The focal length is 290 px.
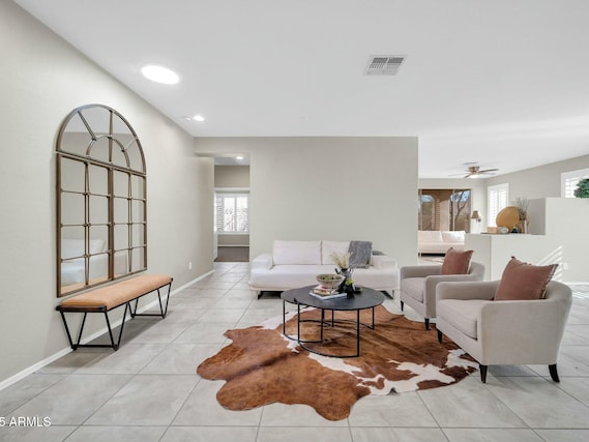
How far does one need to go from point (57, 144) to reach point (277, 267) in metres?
3.10

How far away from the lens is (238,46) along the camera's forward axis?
8.71 ft

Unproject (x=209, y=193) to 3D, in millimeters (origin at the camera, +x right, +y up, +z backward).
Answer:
(-1811, 602, -6250)

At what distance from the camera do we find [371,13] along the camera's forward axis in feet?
7.16

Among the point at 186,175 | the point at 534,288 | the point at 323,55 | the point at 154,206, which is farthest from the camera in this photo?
the point at 186,175

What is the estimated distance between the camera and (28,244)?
236cm

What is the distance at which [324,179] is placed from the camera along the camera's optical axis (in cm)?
545

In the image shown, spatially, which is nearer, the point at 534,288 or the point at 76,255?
the point at 534,288

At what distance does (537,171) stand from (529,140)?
3.59 m

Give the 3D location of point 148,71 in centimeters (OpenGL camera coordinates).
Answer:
(-156, 160, -315)

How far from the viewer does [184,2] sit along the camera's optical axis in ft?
7.00

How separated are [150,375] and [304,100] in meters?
3.47

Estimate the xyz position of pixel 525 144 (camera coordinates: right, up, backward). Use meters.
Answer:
(4.79, 1.59, -5.69)

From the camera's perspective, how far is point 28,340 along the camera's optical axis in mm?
2349

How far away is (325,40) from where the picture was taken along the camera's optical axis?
8.33 feet

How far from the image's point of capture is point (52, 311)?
8.41 feet

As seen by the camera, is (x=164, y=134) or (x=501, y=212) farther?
(x=501, y=212)

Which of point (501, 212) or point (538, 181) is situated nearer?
point (501, 212)

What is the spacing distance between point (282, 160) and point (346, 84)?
7.71 ft

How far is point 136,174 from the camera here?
3.72 metres

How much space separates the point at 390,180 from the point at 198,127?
3615 millimetres

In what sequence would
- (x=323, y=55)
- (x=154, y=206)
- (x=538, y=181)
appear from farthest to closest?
(x=538, y=181), (x=154, y=206), (x=323, y=55)

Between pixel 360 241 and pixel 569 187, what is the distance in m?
6.21
